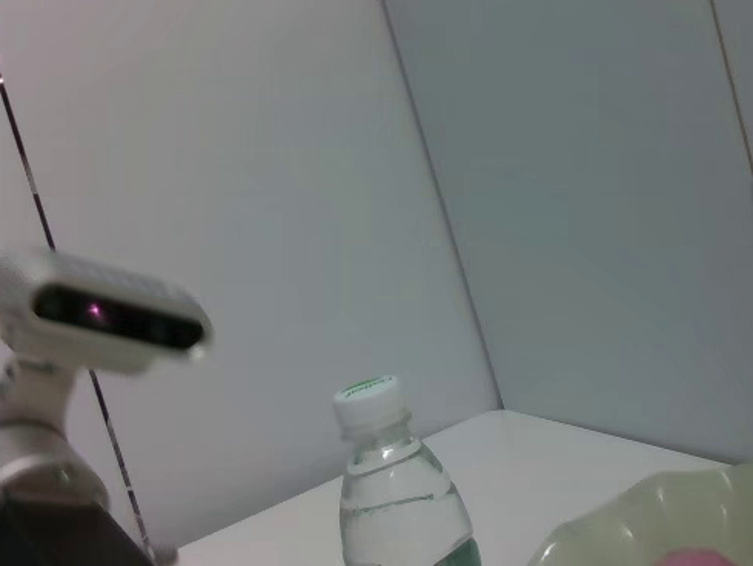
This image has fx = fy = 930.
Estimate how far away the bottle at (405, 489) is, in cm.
41.8
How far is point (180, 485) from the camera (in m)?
0.84
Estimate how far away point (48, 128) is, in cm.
80.4
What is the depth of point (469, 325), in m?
0.95
